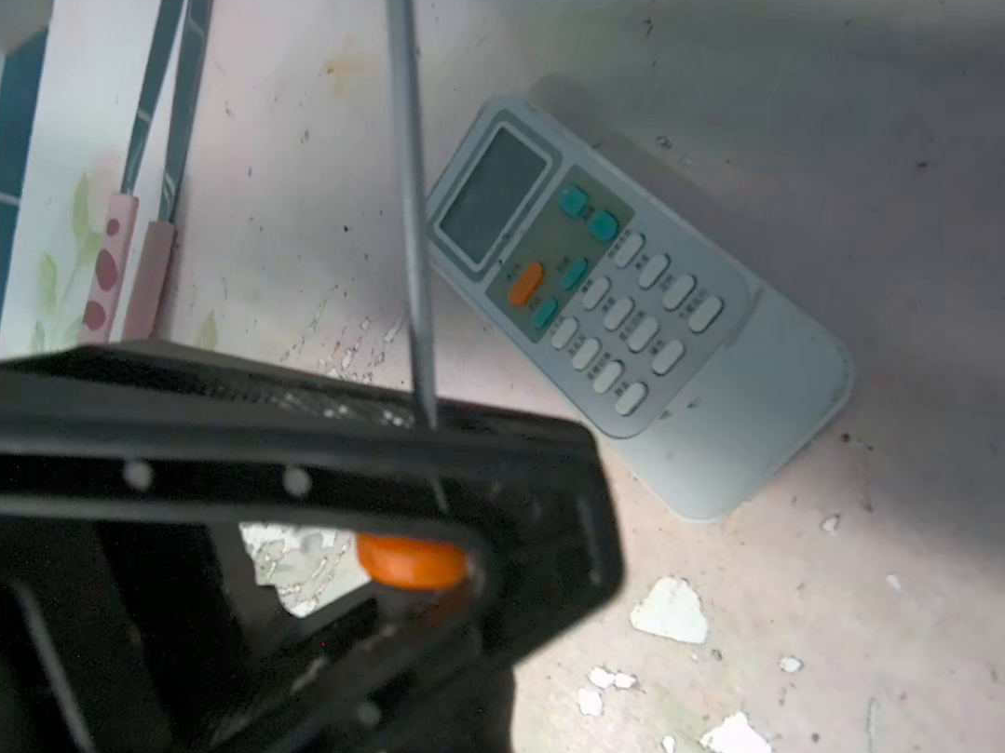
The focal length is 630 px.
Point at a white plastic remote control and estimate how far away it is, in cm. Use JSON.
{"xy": [685, 358], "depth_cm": 16.5}
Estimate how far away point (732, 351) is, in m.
0.159
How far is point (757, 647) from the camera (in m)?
0.169
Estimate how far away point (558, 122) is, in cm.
20.3
